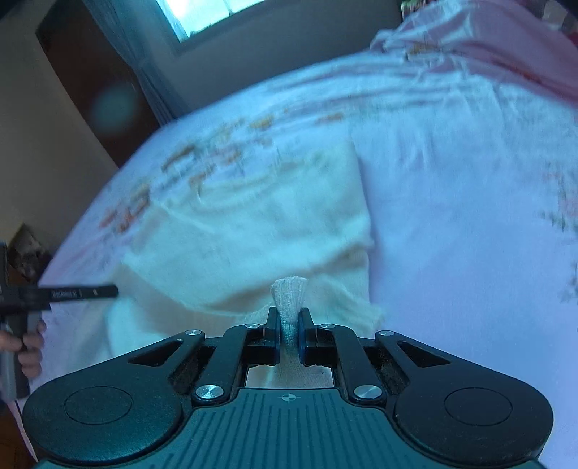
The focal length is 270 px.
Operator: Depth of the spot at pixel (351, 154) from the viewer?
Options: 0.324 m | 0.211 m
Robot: 0.324 m
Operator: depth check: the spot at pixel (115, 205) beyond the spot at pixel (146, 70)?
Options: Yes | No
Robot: No
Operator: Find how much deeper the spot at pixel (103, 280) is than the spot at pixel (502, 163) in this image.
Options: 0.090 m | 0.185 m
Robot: 0.185 m
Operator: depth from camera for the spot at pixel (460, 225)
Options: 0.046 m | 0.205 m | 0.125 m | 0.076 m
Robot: 0.205 m
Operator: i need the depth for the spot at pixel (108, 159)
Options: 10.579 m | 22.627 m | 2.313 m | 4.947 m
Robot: 2.313 m
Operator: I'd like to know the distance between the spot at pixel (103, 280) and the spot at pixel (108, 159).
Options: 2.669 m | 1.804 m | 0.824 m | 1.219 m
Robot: 2.669 m
